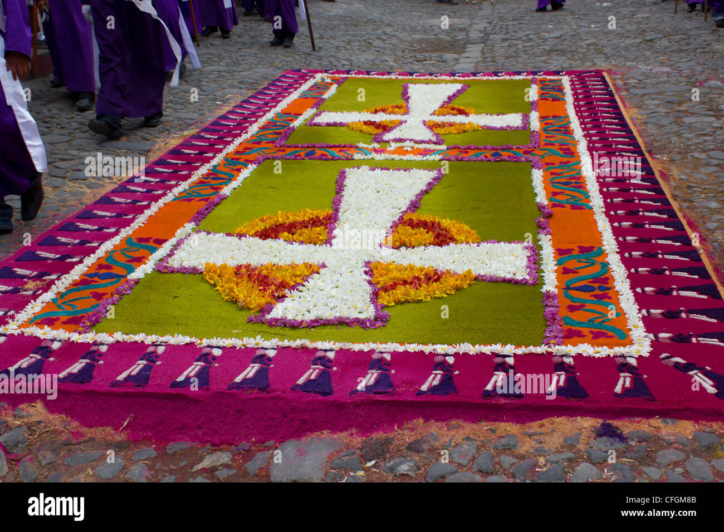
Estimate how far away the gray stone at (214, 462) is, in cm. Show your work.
Edges: (192, 468), (231, 459)
Physical size ≈ 13.6 cm
Size in pixels = √((231 − 192)² + (468 − 459)²) = 40 px
Focal length ≈ 610 px
Depth = focal length × physical size / size in pixels = 610 × 13.6 / 40 = 207.4 cm
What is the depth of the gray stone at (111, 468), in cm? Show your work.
Edges: (96, 475), (123, 459)
Physical size ≈ 10.8 cm
Size in pixels = √((123 − 96)² + (475 − 459)²) = 31 px
Depth = focal length × physical size / size in pixels = 610 × 10.8 / 31 = 212.5 cm
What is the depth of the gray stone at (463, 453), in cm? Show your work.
Edges: (472, 441), (456, 462)
Physical size ≈ 9.4 cm
Size in pixels = √((472 − 456)² + (462 − 441)²) = 26 px
Depth = focal length × physical size / size in pixels = 610 × 9.4 / 26 = 220.5 cm
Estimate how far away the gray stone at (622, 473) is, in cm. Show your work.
Edges: (610, 470), (633, 470)
Physical size ≈ 7.5 cm
Size in pixels = 633 − 610 = 23 px
Depth = focal length × physical size / size in pixels = 610 × 7.5 / 23 = 198.9 cm
